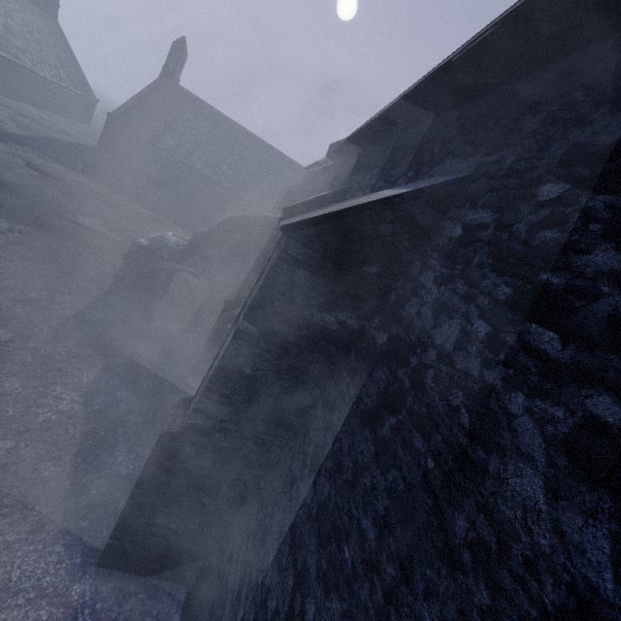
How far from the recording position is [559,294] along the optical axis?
145cm

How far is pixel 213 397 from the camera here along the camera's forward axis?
318 cm

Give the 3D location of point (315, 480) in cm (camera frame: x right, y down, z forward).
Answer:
(4, 141, 257)

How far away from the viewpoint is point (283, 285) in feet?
9.19

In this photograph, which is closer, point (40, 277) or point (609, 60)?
point (609, 60)

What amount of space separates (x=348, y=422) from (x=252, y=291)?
5.20 ft

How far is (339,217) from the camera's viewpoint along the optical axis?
2602mm

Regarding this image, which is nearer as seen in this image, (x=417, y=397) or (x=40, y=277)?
(x=417, y=397)

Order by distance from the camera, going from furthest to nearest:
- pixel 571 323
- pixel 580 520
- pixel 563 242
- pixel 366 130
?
pixel 366 130, pixel 563 242, pixel 571 323, pixel 580 520

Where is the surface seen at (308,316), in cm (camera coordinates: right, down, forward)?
(-2, 6, 294)

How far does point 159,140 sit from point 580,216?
35664mm

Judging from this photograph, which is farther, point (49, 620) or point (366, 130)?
point (366, 130)

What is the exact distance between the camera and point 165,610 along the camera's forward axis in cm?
388

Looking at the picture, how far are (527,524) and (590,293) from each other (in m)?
0.97

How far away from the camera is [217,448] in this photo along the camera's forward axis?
343cm

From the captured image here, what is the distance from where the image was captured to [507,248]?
1862 millimetres

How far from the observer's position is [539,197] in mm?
1824

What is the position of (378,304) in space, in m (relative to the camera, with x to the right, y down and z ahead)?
(0.65, -0.06, 2.96)

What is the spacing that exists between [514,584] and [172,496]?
3.62m

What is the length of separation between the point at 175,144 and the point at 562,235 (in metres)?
35.6

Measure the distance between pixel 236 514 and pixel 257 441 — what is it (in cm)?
116

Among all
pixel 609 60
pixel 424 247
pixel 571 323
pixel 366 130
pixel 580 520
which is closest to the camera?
pixel 580 520

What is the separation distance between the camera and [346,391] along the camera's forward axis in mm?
2789
